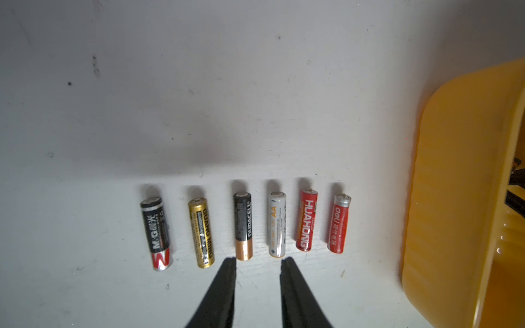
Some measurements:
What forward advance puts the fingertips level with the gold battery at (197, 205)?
approximately 40 mm
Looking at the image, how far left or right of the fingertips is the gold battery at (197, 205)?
left: 44 mm
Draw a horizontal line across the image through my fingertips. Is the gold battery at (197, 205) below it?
no
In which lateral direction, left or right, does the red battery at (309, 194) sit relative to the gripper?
right
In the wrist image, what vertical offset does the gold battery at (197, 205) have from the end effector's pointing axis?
up: 4 mm
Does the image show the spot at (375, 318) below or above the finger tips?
below
